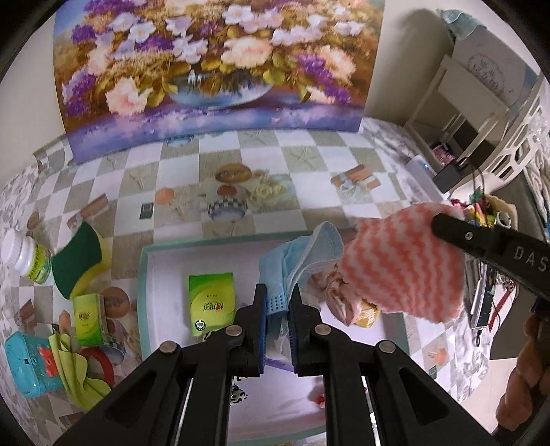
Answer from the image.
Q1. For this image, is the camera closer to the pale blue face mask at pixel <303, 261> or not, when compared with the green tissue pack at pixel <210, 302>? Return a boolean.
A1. true

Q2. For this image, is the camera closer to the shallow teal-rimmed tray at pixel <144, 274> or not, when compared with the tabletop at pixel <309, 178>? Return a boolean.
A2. true

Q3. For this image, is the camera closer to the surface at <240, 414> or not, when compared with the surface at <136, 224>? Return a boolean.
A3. true

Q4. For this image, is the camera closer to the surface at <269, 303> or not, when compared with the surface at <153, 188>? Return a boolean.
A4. true

